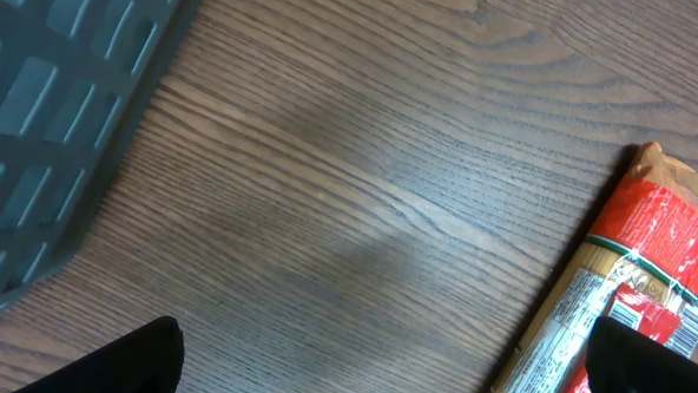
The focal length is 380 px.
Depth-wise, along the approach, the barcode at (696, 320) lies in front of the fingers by 8.7 cm.
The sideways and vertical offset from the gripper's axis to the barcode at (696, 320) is 17.4 cm to the right and 7.7 cm down.
